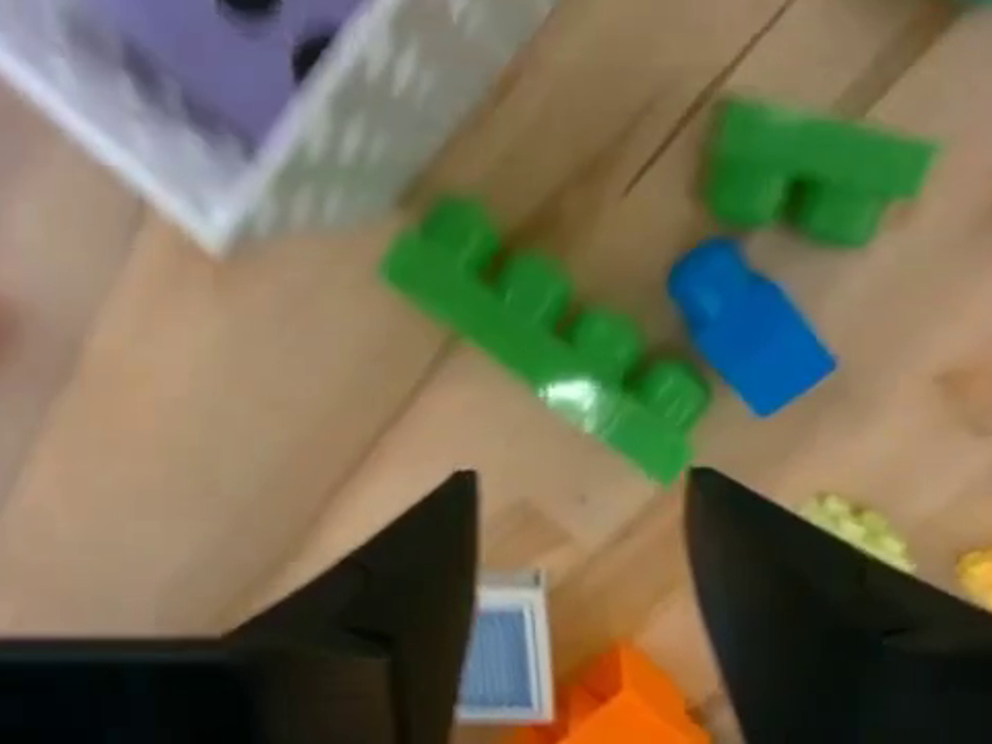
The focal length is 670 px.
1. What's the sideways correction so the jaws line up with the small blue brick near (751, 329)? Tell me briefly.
Around 0.064 meters right.
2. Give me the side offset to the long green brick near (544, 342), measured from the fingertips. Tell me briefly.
Maybe 0.004 meters left.
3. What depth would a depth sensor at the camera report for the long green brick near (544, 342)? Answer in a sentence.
It's roughly 0.225 meters from the lens.
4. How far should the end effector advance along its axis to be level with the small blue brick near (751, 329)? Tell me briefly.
Looks like 0.115 meters.
